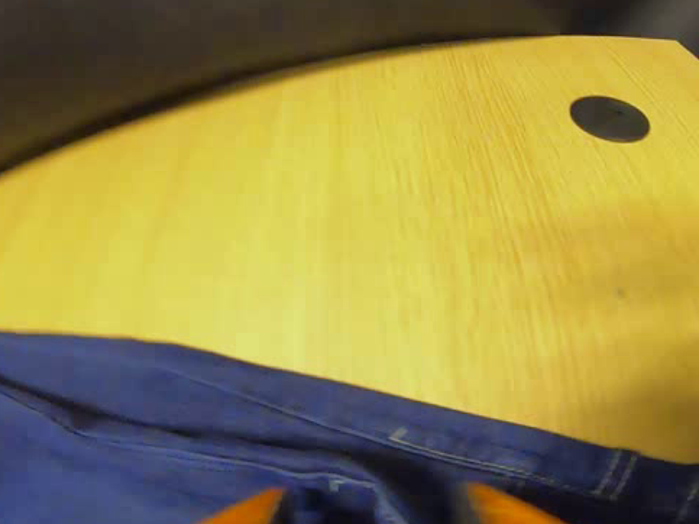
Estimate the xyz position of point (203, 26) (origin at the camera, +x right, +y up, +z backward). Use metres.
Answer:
(-0.140, 0.256, -0.380)

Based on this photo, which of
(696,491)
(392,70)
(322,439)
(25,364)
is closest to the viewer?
(696,491)

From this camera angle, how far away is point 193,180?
35.6cm

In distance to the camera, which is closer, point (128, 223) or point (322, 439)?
point (322, 439)

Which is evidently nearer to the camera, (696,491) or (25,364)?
(696,491)

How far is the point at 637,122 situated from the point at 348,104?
0.23 m

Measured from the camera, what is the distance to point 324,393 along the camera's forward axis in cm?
20.7

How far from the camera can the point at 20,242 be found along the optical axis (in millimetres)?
393

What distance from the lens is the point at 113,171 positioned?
1.348 ft

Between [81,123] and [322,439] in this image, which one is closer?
[322,439]

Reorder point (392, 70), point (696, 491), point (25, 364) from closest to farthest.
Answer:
point (696, 491) → point (25, 364) → point (392, 70)

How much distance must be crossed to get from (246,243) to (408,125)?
151 mm

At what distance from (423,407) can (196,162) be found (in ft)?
0.96

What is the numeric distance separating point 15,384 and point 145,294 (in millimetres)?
123

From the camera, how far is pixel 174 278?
0.29 m

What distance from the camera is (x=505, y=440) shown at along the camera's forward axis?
0.17 metres

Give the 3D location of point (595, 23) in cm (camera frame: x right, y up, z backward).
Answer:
(24.4, 28.7, -37.7)

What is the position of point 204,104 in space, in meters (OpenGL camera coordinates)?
(-0.148, 0.184, -0.441)

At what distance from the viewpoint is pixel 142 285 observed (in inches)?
11.64

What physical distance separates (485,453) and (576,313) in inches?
3.53

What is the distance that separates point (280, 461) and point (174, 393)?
79 mm

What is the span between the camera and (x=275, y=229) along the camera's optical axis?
0.29 m

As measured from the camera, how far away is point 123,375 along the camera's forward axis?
236mm
